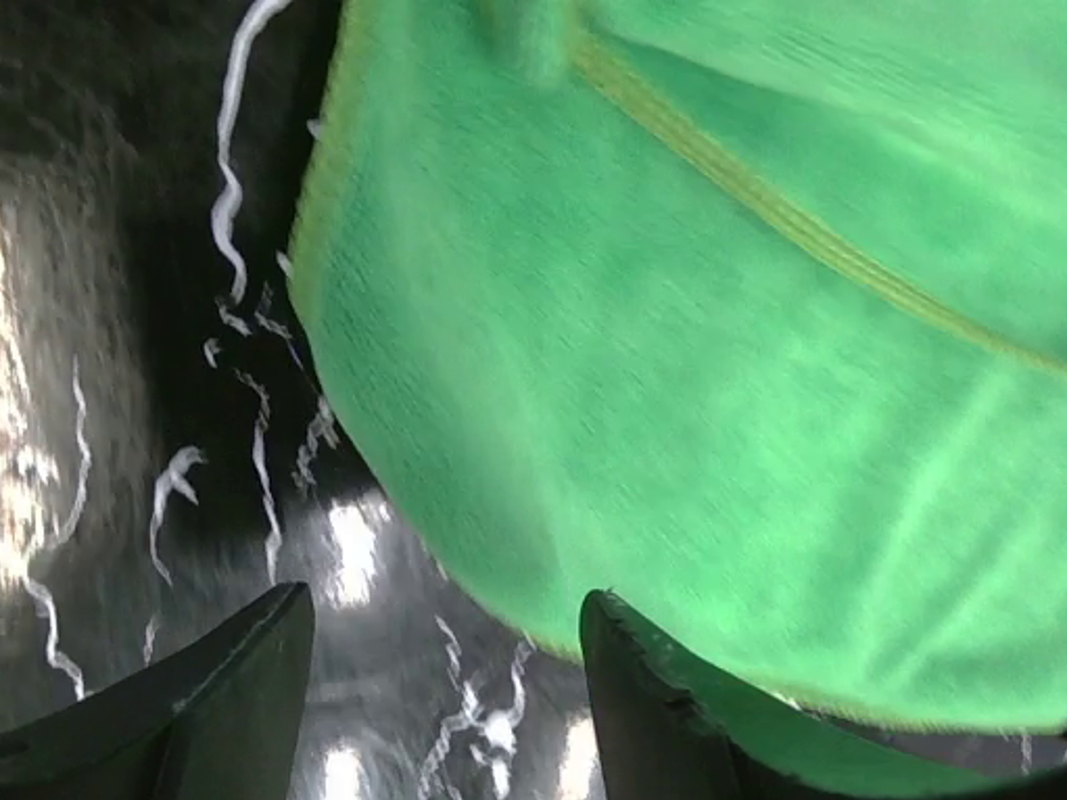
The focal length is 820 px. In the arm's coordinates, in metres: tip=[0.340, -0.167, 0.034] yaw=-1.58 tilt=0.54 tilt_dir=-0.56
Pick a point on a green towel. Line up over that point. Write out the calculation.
Green towel: pixel (710, 312)
Where the gripper would land: (407, 547)
Error right in the image ≈ 0.063 m
Error up in the image ≈ 0.048 m
Image right, in the arm's axes = (cos(yaw), sin(yaw)) = (cos(-1.58), sin(-1.58)) = (-0.009, -1.000)
Image up, in the arm's axes = (-sin(yaw), cos(yaw)) = (1.000, -0.009)
Move = error right × image right + error up × image up = 0.063 × (-0.009, -1.000) + 0.048 × (1.000, -0.009) = (0.047, -0.063) m
Target = tip + move = (0.340, -0.167) + (0.047, -0.063) = (0.387, -0.230) m
Length of the move = √(0.047² + (-0.063)²) = 0.079 m
Already lined up (within 0.02 m)? 0.079 ≥ 0.02, so no
